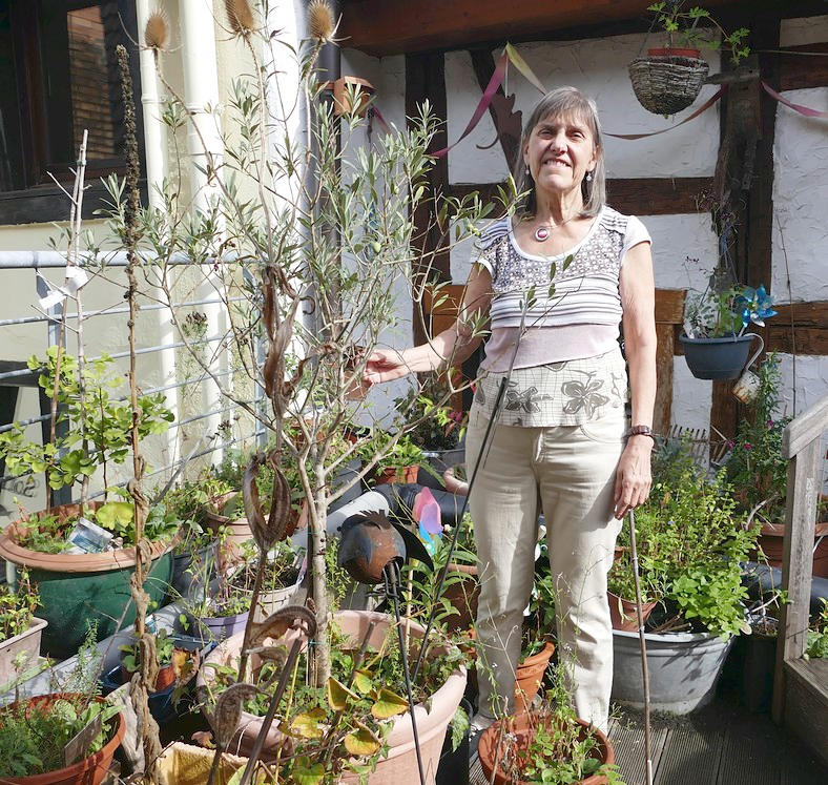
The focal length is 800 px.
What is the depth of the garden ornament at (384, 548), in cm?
157.3
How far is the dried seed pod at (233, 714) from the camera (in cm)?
81.0
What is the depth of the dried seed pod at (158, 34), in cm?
143.7
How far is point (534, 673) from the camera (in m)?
2.326
